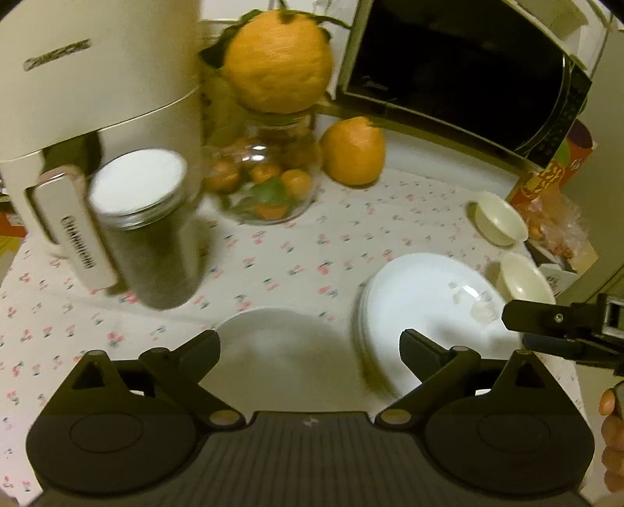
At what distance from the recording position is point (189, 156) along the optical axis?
0.822ft

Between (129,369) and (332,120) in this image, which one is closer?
(129,369)

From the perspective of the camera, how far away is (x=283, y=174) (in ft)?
1.026

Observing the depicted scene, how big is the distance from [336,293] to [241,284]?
92mm

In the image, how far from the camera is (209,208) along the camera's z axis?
0.318 metres

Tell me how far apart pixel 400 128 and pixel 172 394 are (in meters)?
0.488

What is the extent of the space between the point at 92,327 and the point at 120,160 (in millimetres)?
148

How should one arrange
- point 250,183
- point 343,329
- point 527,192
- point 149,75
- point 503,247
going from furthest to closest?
point 527,192, point 503,247, point 250,183, point 343,329, point 149,75

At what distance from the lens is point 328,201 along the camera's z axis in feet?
1.203

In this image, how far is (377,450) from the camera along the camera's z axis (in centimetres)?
4.8

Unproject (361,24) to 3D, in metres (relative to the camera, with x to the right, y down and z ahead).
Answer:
(0.065, -0.298, 0.264)

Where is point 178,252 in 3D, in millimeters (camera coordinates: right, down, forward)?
(-96, -10, 199)

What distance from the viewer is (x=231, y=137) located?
0.267 metres

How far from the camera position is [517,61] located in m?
0.262

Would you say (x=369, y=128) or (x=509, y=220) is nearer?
(x=369, y=128)

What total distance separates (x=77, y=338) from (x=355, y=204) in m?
0.356

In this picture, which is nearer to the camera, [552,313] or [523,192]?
[552,313]

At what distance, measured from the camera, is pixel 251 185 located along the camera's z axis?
298mm

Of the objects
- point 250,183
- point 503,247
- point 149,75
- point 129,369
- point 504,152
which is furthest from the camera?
point 504,152

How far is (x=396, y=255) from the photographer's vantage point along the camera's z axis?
0.336 metres

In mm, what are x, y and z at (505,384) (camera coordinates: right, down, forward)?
(55, 34, 63)

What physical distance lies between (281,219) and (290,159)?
6.9 cm

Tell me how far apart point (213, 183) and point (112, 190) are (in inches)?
6.43
